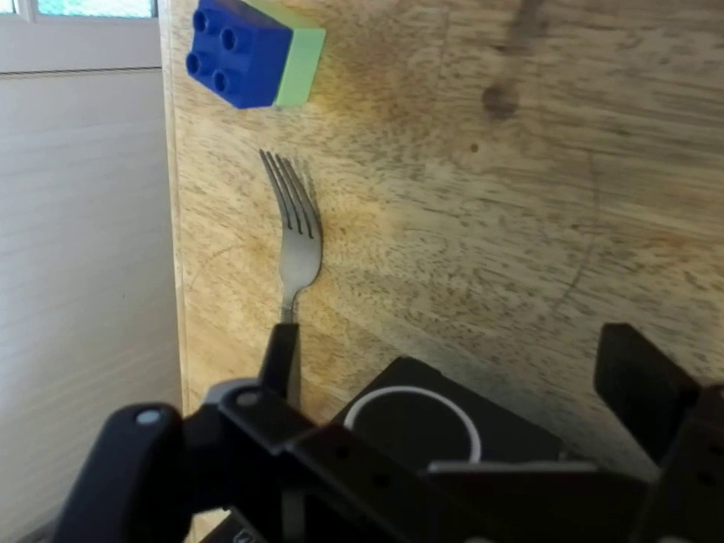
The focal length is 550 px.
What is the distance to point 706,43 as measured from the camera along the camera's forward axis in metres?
0.155

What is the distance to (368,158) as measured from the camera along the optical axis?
0.238m

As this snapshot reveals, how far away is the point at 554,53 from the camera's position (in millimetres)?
180

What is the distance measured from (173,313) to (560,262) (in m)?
1.728

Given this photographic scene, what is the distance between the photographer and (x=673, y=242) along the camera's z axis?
0.177 m

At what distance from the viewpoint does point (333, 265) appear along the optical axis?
272 millimetres

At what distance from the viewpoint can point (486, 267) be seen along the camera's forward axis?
0.727ft

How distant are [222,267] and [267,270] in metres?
0.040

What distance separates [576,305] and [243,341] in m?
0.205

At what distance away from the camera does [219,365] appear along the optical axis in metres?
0.365

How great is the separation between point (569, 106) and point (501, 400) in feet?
0.401

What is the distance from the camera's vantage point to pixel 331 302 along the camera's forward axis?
282 millimetres

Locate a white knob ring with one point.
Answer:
[413,390]

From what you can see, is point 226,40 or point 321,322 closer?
point 226,40

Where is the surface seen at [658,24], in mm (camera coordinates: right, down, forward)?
(84, -70, 160)

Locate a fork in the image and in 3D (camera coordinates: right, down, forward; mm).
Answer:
(302, 257), at (-31, -7, 280)

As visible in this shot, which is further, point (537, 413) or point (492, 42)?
point (537, 413)

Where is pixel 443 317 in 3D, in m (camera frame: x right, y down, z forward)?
(0.035, 0.020, 0.242)

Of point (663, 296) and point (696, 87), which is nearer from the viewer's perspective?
point (696, 87)
